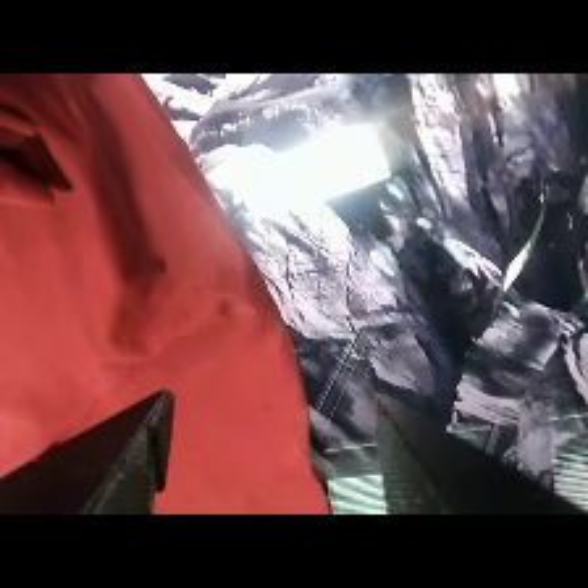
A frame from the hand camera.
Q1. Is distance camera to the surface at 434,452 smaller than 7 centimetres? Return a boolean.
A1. False

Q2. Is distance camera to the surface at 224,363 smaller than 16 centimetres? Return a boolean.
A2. False

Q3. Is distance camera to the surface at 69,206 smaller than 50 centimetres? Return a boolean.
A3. True

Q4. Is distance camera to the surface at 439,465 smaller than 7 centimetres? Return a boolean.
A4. False

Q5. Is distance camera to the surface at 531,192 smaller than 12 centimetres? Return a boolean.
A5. False

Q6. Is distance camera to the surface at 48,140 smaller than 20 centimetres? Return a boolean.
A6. False

